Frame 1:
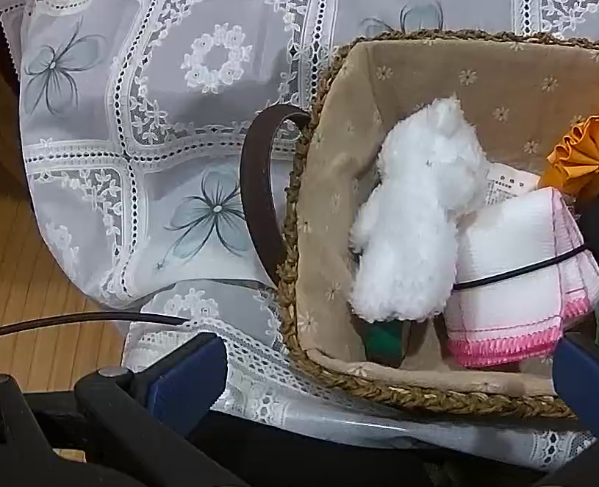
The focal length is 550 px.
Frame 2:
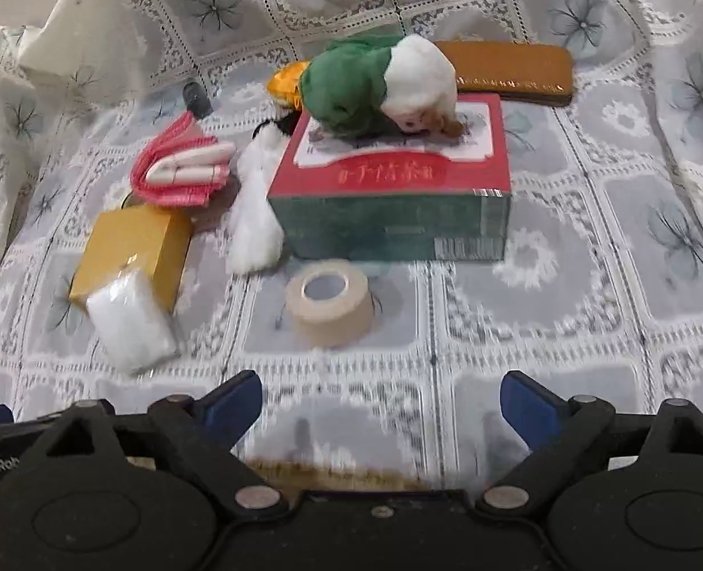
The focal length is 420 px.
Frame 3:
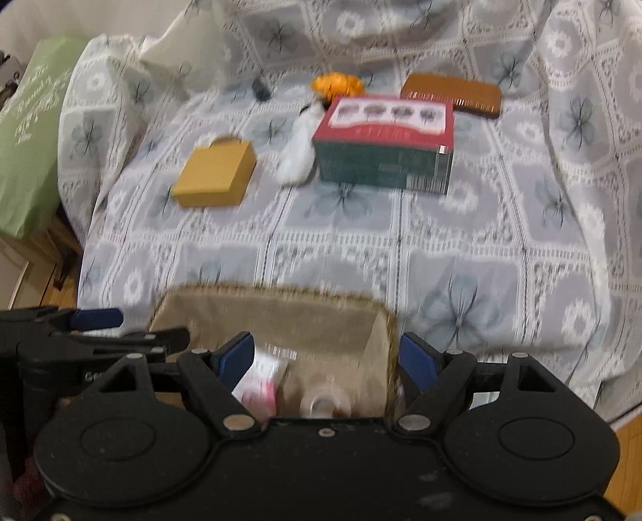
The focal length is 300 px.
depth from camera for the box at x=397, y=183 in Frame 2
23.0 centimetres
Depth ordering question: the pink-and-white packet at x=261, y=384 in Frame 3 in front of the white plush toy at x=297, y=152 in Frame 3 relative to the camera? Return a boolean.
true
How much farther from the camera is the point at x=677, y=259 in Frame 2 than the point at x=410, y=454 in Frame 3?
17.0 centimetres
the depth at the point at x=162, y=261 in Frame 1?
32.8 centimetres
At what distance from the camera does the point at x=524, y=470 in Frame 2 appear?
6.2 centimetres
